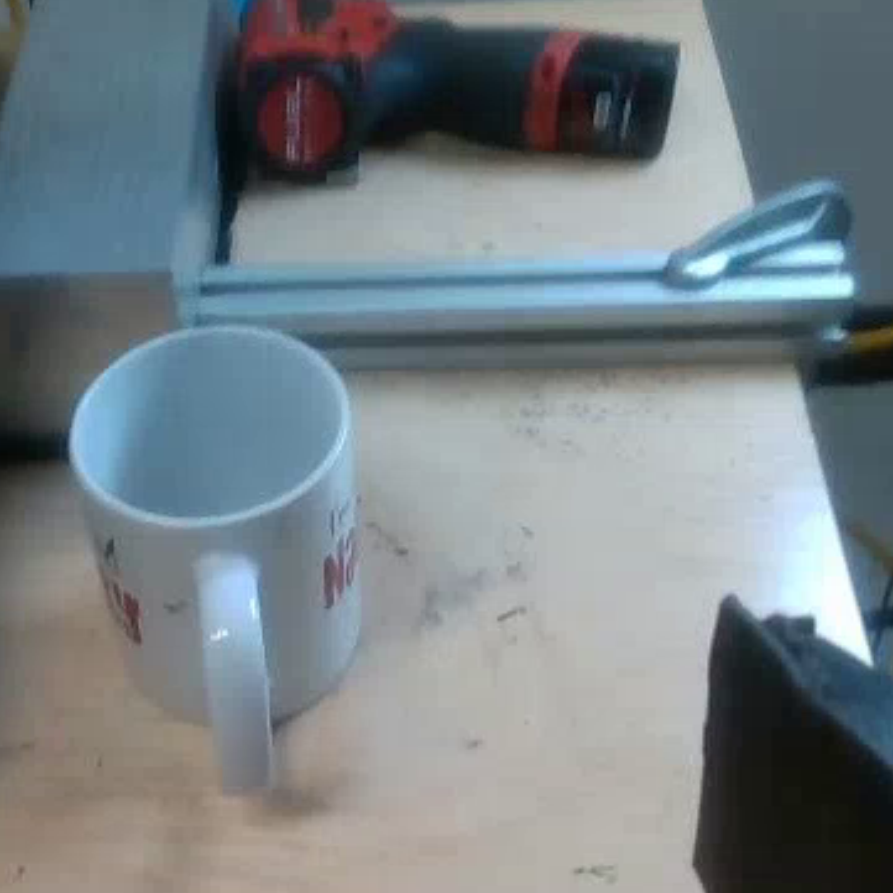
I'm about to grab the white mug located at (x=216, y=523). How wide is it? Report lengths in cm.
7.5 cm
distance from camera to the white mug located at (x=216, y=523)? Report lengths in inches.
15.9 in
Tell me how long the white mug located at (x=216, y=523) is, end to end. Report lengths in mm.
137 mm
